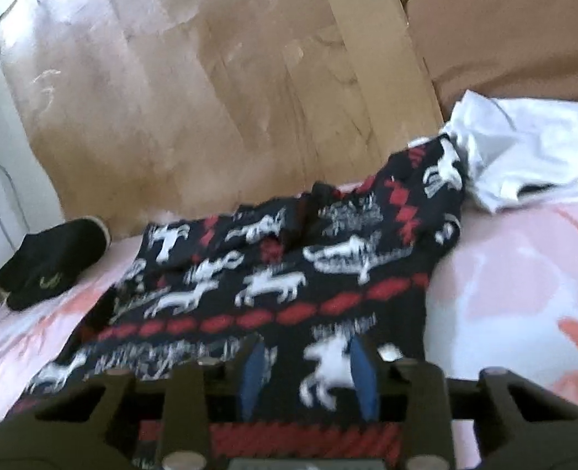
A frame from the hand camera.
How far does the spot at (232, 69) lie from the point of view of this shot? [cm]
53.5cm
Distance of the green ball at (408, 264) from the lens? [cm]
There isn't a green ball in this view.
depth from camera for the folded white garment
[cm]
31.3cm
